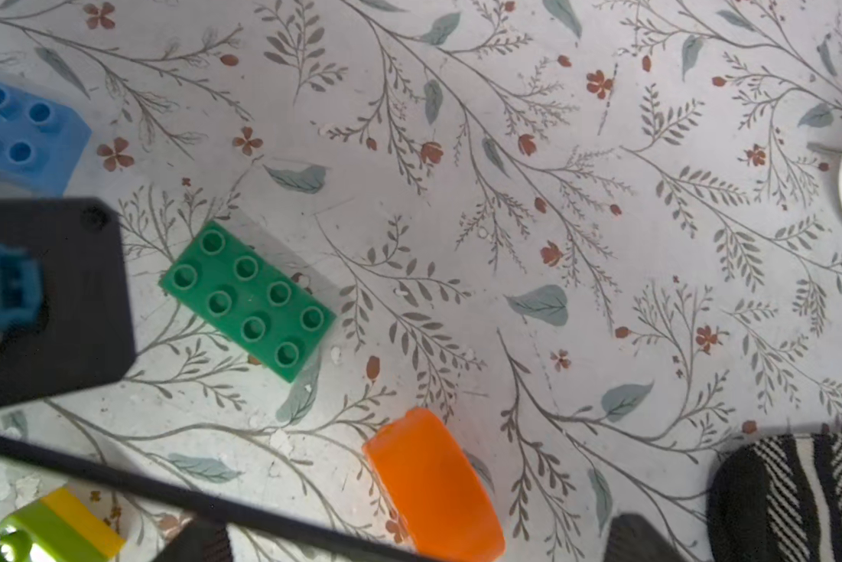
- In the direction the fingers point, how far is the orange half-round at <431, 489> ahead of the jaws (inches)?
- 2.9 in
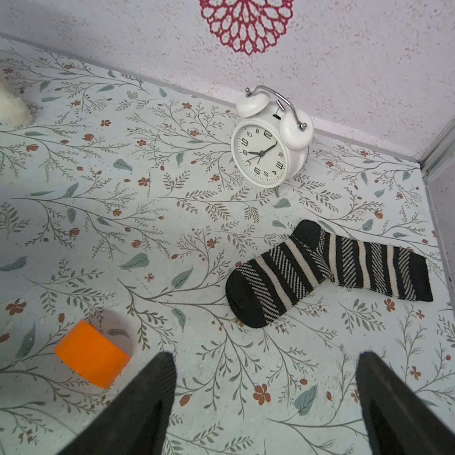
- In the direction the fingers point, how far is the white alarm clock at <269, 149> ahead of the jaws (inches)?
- 12.4 in
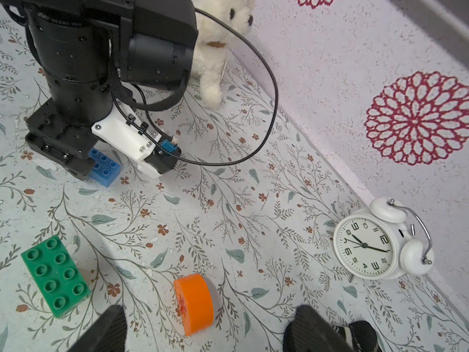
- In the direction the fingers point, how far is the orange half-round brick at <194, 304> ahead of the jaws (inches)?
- 5.2 in
